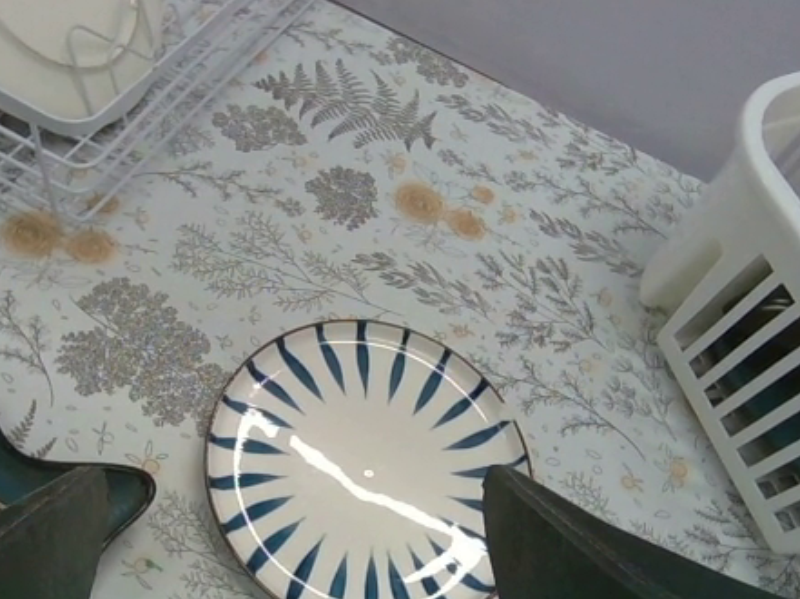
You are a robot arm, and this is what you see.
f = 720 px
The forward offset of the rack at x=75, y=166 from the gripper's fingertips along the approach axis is 31.2 centimetres.
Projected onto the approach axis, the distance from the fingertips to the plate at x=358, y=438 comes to 18.4 centimetres.
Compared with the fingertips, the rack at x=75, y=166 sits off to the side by 14.1 centimetres to the left.
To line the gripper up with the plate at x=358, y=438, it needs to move 3.7 centimetres to the right.
